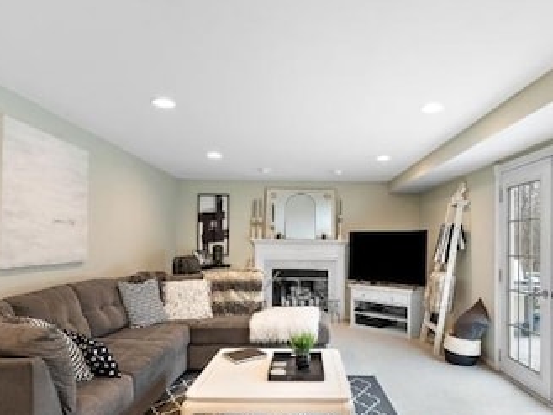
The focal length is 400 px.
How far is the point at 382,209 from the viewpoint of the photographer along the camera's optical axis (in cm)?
634

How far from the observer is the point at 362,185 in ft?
21.0

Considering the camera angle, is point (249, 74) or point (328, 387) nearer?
point (328, 387)

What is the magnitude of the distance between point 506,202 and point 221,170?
3.61 m

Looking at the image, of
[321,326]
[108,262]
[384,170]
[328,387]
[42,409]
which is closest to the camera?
[42,409]

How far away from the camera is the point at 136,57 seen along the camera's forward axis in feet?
8.10

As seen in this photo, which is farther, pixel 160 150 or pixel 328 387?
pixel 160 150

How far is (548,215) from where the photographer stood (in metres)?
3.06

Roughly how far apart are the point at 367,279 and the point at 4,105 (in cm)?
472

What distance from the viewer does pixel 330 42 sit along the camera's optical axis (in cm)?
217

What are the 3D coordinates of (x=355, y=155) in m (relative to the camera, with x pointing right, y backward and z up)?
(0.93, -4.59, 0.56)

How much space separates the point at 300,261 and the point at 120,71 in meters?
4.20

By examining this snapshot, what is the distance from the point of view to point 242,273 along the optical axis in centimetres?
453

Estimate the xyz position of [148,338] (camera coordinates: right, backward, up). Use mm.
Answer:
(-1000, -3184, -1069)

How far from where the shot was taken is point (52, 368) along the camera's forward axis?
1.76 metres

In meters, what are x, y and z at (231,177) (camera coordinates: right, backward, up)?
(-0.64, -6.26, 0.40)

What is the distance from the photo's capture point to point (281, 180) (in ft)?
20.9

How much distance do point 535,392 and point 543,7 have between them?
2892 millimetres

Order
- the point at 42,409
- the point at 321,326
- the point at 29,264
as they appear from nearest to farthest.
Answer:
1. the point at 42,409
2. the point at 29,264
3. the point at 321,326

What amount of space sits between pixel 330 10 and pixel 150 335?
8.90 ft

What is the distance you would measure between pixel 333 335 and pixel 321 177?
7.58ft

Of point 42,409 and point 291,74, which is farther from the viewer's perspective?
point 291,74

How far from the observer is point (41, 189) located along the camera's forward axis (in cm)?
328
